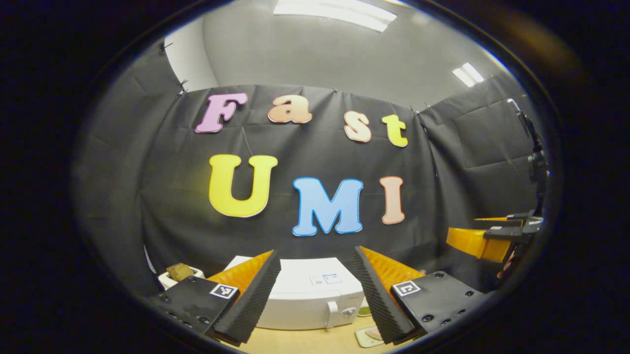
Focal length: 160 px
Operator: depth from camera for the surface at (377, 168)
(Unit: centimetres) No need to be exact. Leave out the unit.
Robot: 86
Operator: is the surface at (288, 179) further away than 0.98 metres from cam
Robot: no
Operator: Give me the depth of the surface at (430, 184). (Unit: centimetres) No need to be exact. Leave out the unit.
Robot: 85
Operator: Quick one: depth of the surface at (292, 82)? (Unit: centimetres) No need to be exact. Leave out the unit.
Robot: 186
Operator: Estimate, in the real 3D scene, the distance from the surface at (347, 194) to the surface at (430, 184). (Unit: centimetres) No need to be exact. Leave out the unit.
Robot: 62
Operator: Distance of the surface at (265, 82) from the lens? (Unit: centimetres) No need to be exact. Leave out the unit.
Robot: 186
